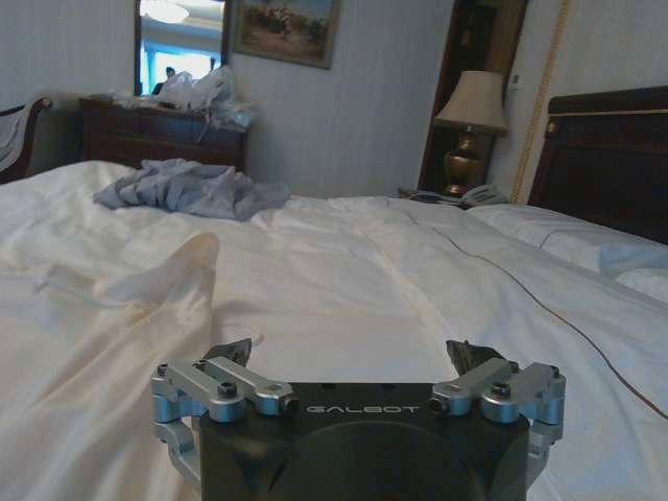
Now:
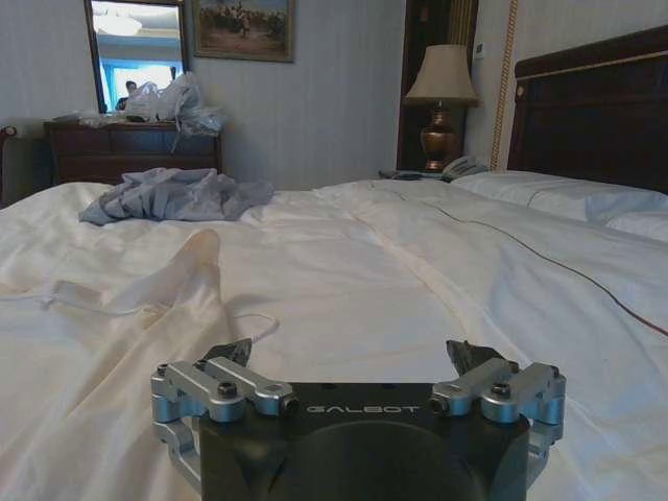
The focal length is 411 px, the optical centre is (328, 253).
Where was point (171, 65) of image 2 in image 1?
[211, 56]
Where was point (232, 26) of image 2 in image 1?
[274, 27]
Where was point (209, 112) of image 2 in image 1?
[239, 107]
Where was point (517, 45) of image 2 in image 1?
[554, 81]
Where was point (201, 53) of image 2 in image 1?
[241, 49]
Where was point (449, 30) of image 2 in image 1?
[487, 58]
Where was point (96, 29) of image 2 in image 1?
[142, 13]
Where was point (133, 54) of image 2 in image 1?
[175, 41]
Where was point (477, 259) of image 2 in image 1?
[475, 298]
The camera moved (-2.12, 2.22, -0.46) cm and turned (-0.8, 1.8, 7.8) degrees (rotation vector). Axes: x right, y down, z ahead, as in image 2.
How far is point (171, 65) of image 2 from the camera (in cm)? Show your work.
Match in image 1: (211, 56)
Lens distortion: small
With the camera's turn undone = (211, 56) rotated by (0.8, -1.8, -7.8) degrees = (170, 66)
Parallax in x = 170 - 171 = -1 px, too small to triangulate
Estimated depth: about 321.1 cm
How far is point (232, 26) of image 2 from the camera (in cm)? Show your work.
Match in image 1: (274, 27)
Lens distortion: small
With the camera's turn undone = (274, 27) rotated by (0.8, -1.8, -7.8) degrees = (229, 29)
Parallax in x = 229 - 232 = -3 px, too small to triangulate
Estimated depth: about 324.2 cm
